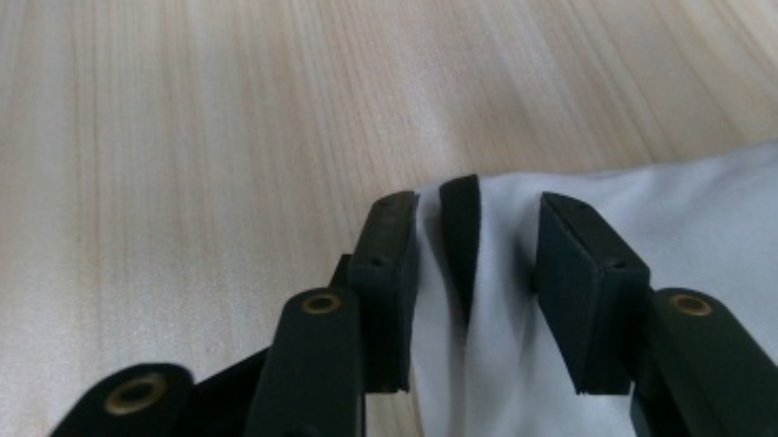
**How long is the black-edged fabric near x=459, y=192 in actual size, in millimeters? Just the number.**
27

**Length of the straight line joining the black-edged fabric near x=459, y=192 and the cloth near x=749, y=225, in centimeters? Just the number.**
7.9

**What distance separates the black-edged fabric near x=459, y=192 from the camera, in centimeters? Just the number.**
9.7

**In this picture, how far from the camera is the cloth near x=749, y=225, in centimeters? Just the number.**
11.6

